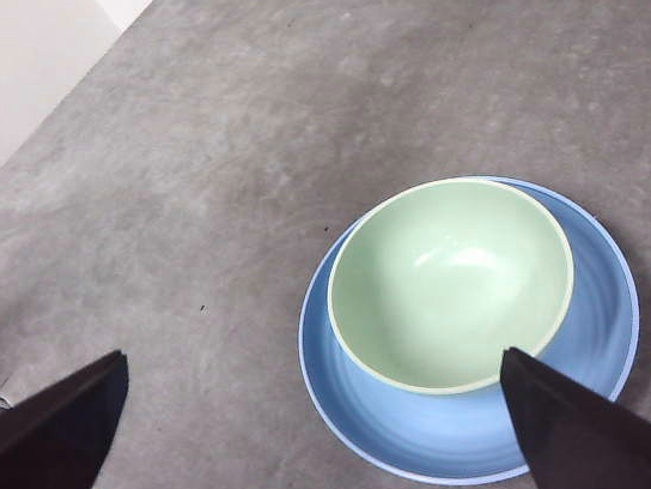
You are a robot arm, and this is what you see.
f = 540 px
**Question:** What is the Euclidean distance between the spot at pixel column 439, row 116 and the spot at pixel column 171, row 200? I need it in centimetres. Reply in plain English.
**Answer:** I get 27.6 cm.

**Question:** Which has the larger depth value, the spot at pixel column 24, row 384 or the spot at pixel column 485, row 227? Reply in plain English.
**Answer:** The more distant is the spot at pixel column 24, row 384.

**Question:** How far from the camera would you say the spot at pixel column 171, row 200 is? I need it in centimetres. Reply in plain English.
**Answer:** 54.6 cm, roughly.

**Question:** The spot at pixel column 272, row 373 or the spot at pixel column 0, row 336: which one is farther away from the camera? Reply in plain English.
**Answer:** The spot at pixel column 0, row 336, I'd say.

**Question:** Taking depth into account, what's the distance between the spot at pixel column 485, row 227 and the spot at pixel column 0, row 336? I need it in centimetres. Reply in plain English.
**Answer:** Looks like 47.8 cm.

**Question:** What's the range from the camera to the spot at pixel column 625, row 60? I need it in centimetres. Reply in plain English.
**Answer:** Depth: 41.1 cm.

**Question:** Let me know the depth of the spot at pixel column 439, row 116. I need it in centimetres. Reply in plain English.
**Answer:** I'd say 45.8 cm.

